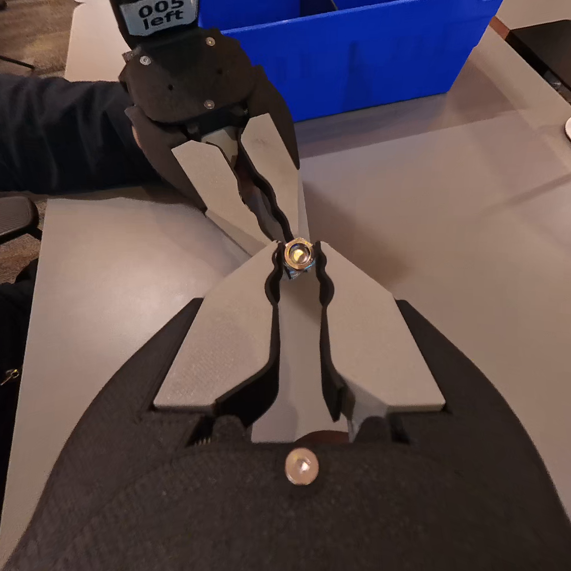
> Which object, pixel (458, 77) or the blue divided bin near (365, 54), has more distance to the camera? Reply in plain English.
It's pixel (458, 77).
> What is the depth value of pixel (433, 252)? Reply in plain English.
About 9.6 inches.
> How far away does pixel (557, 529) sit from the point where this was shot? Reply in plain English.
Estimated at 1.8 inches.
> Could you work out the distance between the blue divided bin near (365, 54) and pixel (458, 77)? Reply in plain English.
Best guess: 6.4 inches.
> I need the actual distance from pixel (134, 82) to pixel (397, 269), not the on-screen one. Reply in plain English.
Best guess: 8.8 inches.
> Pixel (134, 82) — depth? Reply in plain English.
About 6.3 inches.
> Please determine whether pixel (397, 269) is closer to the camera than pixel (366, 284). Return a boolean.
false
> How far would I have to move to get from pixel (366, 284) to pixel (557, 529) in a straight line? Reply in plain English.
They're about 2.8 inches apart.
